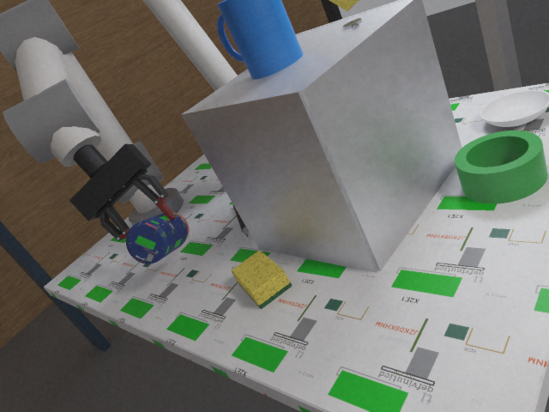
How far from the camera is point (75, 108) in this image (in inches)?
28.11

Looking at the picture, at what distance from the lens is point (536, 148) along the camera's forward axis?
1.804ft

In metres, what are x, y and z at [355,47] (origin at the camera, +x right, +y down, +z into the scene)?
(0.093, -0.182, 0.502)

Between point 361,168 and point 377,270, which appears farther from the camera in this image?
point 377,270

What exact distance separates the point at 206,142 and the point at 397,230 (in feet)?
0.961

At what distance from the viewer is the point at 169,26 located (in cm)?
81.6

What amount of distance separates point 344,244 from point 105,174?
42.6 cm

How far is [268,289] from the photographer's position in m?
0.598

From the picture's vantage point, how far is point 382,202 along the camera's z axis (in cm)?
55.5

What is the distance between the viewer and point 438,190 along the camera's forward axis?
65.1 centimetres

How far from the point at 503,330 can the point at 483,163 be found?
291mm

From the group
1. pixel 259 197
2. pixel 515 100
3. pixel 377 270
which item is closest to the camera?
pixel 377 270

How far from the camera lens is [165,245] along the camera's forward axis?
0.693 metres

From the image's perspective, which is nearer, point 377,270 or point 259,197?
point 377,270

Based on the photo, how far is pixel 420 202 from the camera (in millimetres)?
619

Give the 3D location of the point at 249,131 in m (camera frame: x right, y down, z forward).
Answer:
(-0.032, -0.093, 0.545)

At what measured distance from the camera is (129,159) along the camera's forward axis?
73.1 cm

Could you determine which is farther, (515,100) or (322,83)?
(515,100)

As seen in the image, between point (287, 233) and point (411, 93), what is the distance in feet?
0.848

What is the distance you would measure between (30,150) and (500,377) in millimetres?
721

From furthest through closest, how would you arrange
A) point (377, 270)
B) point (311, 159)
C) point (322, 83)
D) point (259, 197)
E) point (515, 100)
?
1. point (515, 100)
2. point (259, 197)
3. point (377, 270)
4. point (311, 159)
5. point (322, 83)

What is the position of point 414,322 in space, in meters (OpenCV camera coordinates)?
(0.152, 0.126, 0.472)

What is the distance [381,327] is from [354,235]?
115 mm
